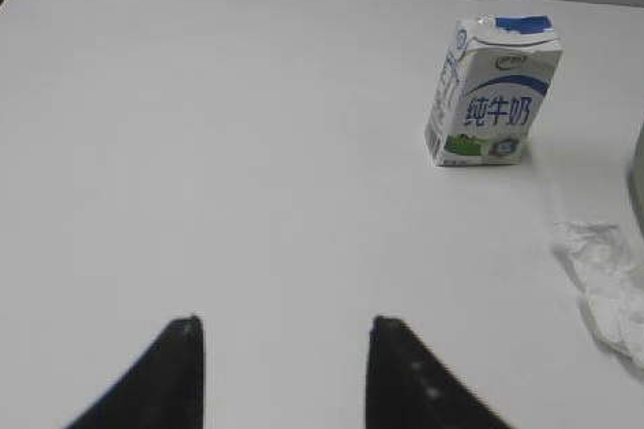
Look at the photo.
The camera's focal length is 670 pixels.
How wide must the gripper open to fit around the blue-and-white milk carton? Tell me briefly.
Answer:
Roughly 2.9 inches.
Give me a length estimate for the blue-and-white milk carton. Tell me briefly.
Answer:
Around 4.5 inches, longest side.
